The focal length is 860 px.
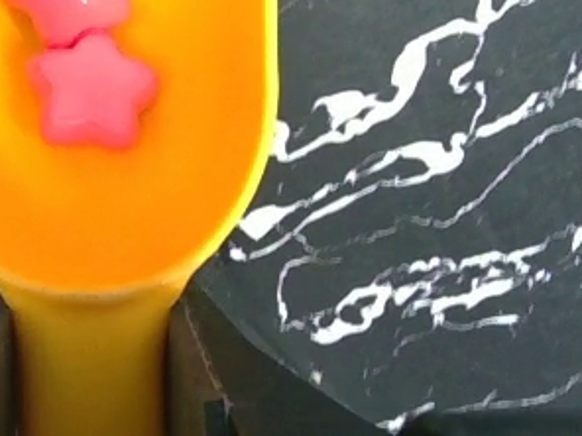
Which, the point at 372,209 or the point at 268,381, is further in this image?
the point at 372,209

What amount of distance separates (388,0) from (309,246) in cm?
11.6

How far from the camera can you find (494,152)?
36.9cm

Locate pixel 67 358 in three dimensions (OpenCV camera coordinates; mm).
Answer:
(-33, 21, 123)

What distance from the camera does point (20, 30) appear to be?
0.139 m

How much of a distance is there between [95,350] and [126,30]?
0.057 m

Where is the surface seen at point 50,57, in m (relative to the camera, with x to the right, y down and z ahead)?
(-0.040, -0.027, 0.138)

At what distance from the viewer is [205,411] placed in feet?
0.285

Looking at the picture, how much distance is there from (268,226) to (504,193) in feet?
0.328

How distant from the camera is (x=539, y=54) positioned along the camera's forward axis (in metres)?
0.342

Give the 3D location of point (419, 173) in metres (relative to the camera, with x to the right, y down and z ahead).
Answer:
(0.051, -0.019, 0.369)

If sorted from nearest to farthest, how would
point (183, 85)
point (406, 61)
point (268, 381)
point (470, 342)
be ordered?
point (268, 381), point (183, 85), point (406, 61), point (470, 342)

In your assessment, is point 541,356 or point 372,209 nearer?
point 372,209

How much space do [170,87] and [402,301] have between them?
28.9 cm

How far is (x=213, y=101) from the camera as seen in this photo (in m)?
0.139

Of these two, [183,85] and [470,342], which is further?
[470,342]

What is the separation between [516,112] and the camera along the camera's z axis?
1.176 ft

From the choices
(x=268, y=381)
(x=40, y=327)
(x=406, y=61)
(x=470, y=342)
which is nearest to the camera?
(x=268, y=381)

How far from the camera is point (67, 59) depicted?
13.9 centimetres

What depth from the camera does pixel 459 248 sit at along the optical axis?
15.80 inches

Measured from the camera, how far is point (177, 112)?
14.2cm

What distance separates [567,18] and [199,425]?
29.0 centimetres

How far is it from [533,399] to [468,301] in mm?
93
